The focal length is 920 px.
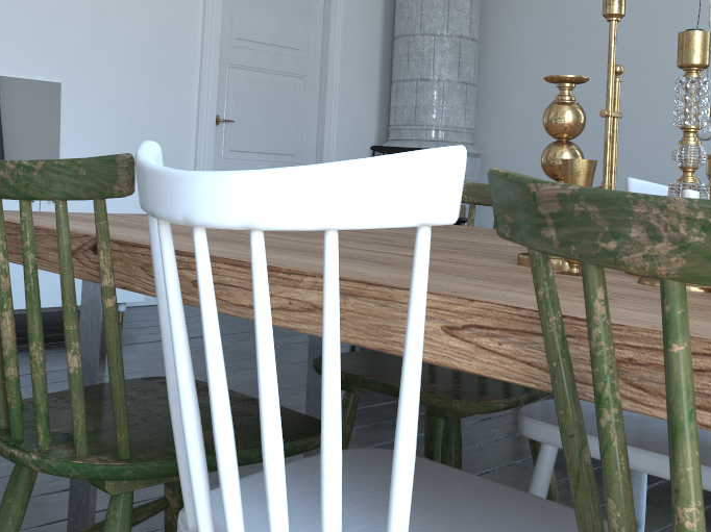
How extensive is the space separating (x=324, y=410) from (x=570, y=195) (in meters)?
0.30

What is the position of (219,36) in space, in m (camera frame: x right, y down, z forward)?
(-0.84, -1.41, 5.51)

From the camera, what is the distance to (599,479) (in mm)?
2703

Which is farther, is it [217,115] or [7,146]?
[217,115]

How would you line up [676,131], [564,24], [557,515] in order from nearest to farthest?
[557,515] → [676,131] → [564,24]

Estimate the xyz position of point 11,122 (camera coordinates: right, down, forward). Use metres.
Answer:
(-1.78, -0.74, 4.66)

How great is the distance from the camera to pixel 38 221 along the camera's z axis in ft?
4.71

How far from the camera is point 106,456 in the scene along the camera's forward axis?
1.20 meters

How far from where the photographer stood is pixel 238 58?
18.8 feet

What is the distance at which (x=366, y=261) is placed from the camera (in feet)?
3.56

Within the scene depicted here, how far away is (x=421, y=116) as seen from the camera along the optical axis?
20.4 feet

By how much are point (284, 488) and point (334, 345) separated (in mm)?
149

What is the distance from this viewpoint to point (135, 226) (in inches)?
58.5

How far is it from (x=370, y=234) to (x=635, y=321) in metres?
0.98

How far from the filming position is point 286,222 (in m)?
0.75

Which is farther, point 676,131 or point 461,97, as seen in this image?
point 461,97

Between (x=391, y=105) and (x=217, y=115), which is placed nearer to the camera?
(x=217, y=115)

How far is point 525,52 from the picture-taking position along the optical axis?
6.32m

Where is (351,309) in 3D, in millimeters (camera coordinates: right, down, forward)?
(-4, 40, 878)

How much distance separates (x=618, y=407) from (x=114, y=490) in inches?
30.3

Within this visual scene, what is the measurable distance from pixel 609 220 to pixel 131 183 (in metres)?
0.64

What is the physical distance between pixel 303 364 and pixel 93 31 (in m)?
2.31

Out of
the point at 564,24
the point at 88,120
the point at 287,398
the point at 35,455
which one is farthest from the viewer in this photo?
the point at 564,24
